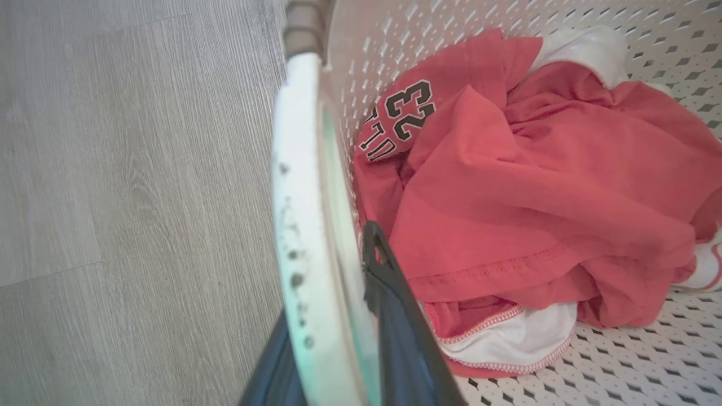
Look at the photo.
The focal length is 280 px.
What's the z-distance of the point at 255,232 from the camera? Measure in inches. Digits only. 14.7
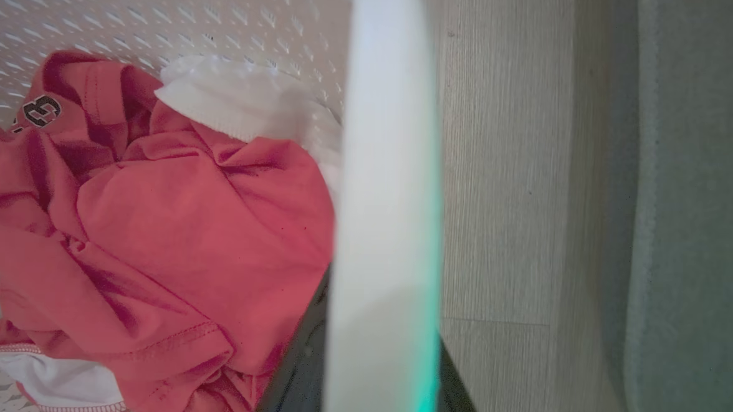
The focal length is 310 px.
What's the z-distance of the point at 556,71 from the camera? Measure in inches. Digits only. 10.7
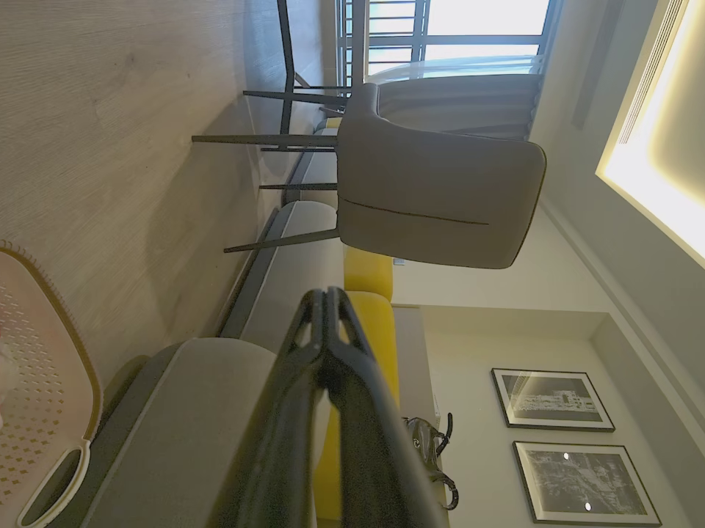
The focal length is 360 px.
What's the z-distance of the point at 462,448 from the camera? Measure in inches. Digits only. 81.9
